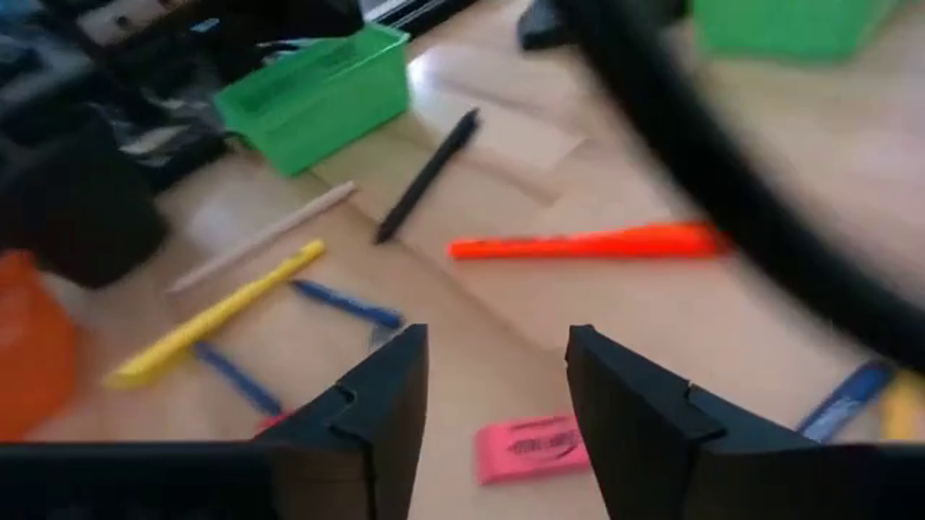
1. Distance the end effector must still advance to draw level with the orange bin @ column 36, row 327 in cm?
Approx. 13.9 cm.
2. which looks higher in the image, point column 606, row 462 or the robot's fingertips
The robot's fingertips.
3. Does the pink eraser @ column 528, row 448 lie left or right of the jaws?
Right.
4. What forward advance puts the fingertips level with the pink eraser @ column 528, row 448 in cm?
Approx. 4.1 cm.
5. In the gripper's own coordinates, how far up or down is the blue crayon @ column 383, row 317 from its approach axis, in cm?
Down by 5.4 cm.
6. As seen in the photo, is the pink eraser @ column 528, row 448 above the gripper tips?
No.
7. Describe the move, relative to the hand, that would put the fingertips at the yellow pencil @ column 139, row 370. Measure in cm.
Left by 18.8 cm, down by 9.1 cm, forward by 12.4 cm.
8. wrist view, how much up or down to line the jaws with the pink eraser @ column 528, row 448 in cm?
Down by 6.8 cm.
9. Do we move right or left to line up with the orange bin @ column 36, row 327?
Left.
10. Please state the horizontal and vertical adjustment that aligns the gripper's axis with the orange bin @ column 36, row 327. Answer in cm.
Left by 25.1 cm, down by 7.2 cm.
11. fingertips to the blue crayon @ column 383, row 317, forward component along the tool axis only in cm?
Approx. 11.8 cm.
